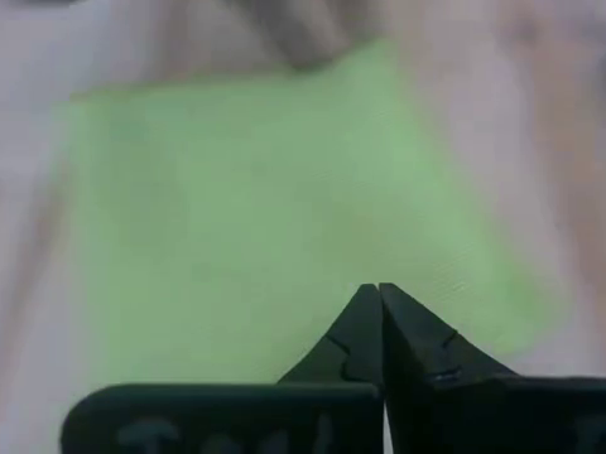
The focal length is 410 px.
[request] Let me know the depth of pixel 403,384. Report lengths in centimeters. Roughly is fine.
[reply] About 8 cm.
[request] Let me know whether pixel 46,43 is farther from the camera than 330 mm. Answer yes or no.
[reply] No.
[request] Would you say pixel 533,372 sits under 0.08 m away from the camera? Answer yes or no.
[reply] No.
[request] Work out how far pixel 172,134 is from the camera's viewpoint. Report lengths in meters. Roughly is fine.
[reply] About 0.20 m.
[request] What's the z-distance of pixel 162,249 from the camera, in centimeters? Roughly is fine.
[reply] About 17 cm.
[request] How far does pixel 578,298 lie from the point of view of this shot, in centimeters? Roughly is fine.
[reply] About 16 cm.
